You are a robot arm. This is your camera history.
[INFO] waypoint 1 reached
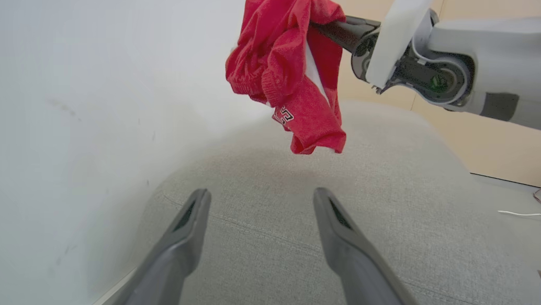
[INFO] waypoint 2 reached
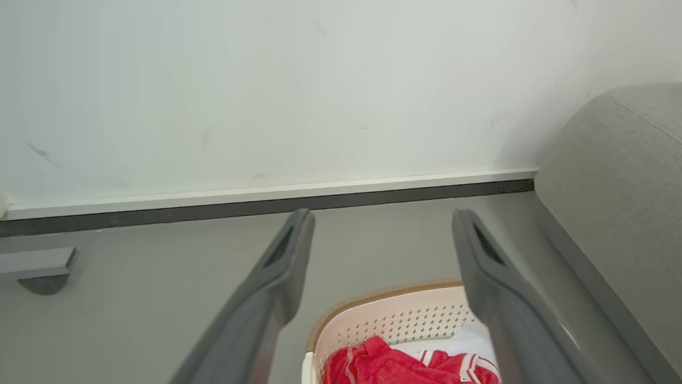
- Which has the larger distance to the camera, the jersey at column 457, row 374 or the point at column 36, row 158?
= point at column 36, row 158
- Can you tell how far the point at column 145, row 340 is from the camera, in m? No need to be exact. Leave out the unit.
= 0.54
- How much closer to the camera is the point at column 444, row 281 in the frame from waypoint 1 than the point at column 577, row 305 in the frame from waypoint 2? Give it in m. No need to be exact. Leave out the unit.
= 0.32
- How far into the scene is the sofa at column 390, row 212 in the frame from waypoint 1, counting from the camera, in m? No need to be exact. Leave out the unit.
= 0.33
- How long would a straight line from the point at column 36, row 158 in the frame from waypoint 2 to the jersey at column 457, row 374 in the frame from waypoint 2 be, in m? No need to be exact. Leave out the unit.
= 0.75
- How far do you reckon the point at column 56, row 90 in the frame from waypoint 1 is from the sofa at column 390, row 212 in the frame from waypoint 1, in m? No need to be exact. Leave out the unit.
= 0.47
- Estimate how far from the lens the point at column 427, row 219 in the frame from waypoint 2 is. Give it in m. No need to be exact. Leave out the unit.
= 0.75
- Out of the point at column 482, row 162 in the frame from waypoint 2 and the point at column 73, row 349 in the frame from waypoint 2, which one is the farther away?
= point at column 482, row 162 in the frame from waypoint 2
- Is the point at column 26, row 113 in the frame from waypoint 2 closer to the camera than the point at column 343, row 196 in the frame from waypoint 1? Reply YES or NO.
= NO
